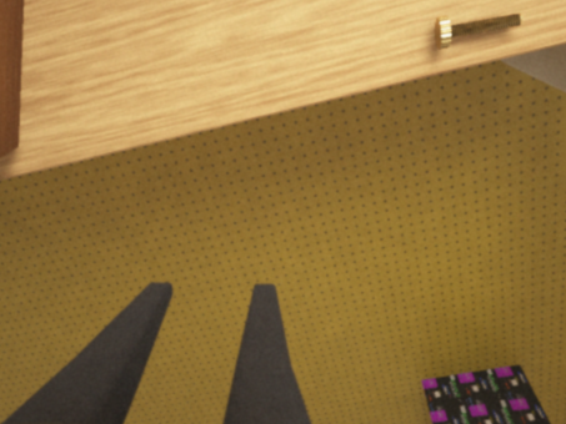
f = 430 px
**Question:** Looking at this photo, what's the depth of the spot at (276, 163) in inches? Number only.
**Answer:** 44.2

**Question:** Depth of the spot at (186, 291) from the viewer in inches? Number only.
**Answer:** 53.2

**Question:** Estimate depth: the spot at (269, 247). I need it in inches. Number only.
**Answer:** 49.3

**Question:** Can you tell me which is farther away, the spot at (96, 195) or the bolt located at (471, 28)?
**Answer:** spot at (96, 195)

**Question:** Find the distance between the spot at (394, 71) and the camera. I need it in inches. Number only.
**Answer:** 11.3

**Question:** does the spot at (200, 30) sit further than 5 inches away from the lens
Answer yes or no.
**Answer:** yes

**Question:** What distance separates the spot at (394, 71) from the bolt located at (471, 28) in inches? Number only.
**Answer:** 2.1

